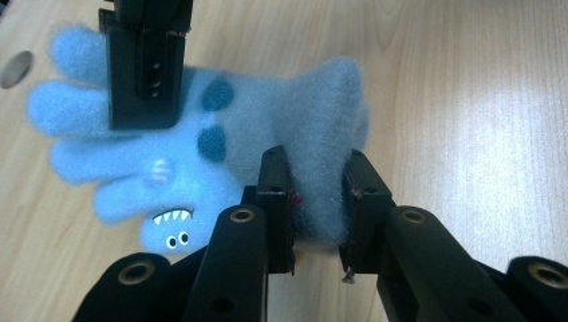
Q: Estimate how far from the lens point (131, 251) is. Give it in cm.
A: Looks like 19.9 cm.
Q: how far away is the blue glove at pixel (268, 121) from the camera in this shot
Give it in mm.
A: Roughly 100 mm.
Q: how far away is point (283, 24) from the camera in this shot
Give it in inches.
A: 9.0 in or so.
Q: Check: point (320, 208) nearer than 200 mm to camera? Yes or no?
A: yes
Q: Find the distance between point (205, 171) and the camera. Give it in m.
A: Close to 0.102 m.
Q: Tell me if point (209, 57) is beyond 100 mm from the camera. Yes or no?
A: yes
